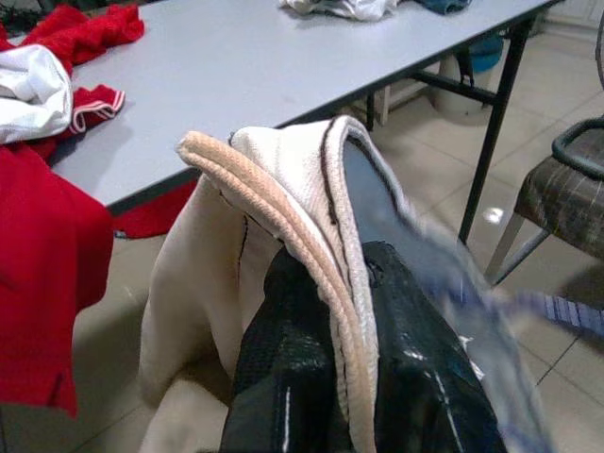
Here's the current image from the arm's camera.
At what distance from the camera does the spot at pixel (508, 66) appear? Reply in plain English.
The range from the camera to the spot at pixel (508, 66) is 85.3 cm.
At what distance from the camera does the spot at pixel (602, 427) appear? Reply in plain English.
The range from the camera to the spot at pixel (602, 427) is 84.6 cm.
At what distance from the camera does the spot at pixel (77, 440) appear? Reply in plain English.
The range from the camera to the spot at pixel (77, 440) is 89.7 cm.
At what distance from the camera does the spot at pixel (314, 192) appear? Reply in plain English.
The range from the camera to the spot at pixel (314, 192) is 7.0 cm.
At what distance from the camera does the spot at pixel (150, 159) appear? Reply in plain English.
The range from the camera to the spot at pixel (150, 159) is 41.2 cm.
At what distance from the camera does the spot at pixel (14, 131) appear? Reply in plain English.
The range from the camera to the spot at pixel (14, 131) is 34.9 cm.
